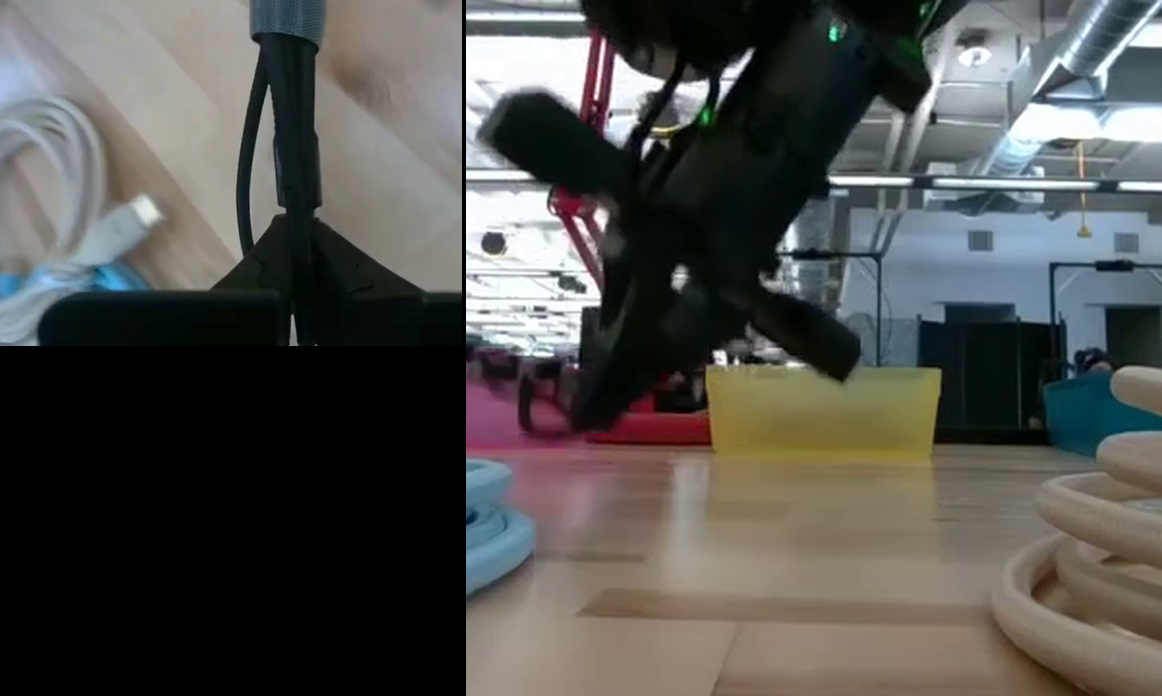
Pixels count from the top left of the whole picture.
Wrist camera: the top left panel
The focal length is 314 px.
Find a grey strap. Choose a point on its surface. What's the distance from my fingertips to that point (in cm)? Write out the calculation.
Where the fingertips would meet: pixel (299, 228), depth ~ 10.9 cm
Grey strap: pixel (287, 18), depth ~ 8.0 cm
Ahead = object depth - fingertip depth = 8.0 - 10.9 = -2.9 cm
Right of the fingertips ~ -0.6 cm
Down from the fingertips ~ -5.9 cm
Straight-line distance = sqrt(ahead**2 + right**2 + down**2) = sqrt((-2.9)**2 + (-0.6)**2 + (-5.9)**2) = 6.6 cm
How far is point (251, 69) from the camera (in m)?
0.147
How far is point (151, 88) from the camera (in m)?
0.172
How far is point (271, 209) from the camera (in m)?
0.142
